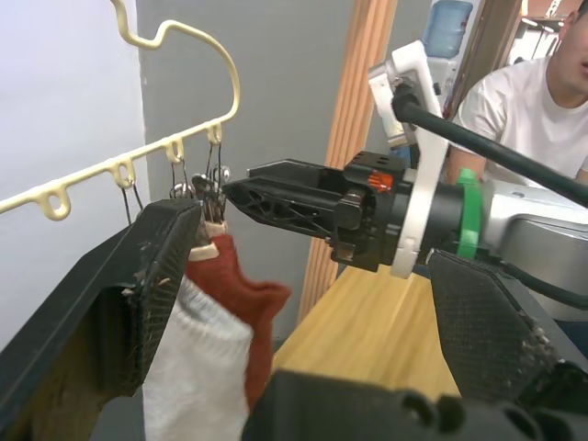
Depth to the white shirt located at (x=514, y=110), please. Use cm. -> about 88.0cm
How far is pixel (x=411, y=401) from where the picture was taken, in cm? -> about 5.3cm
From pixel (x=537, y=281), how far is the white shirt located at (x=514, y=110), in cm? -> about 88.7cm
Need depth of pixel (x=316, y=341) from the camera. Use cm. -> about 44.1cm
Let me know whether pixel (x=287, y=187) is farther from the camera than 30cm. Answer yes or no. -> no
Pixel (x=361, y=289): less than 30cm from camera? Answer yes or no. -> no
